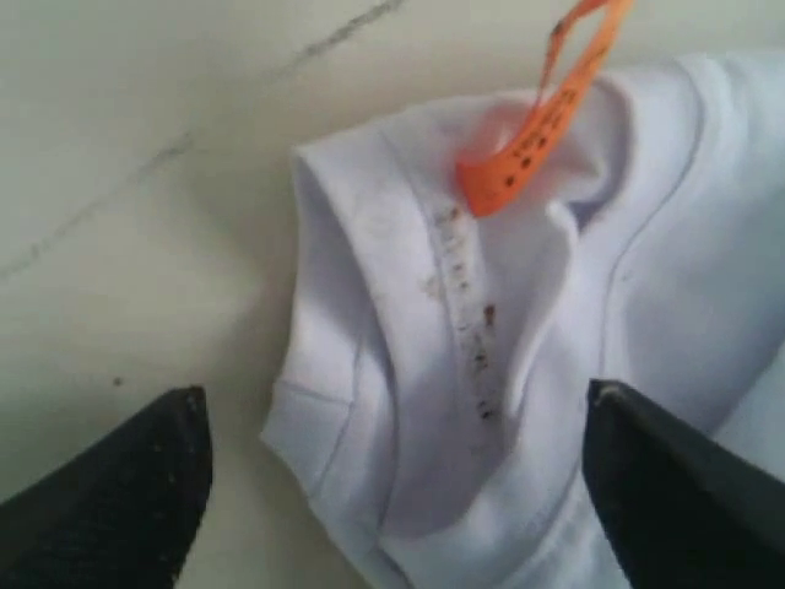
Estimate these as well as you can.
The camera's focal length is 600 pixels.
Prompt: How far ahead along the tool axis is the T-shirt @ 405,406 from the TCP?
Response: 0.5 inches

